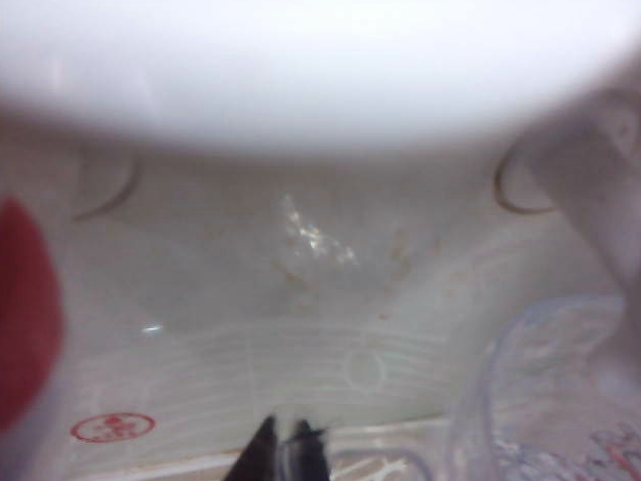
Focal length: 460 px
Prompt: The surface at (196,297) vs the surface at (384,433): is the first one nearer the camera? True or false?
Response: True.

Prompt: Estimate depth: the surface at (401,227). Use mm.
Response: 106 mm.

Prompt: Given the surface at (532,152) and the surface at (2,74), return the one closer to the camera.
Response: The surface at (2,74).

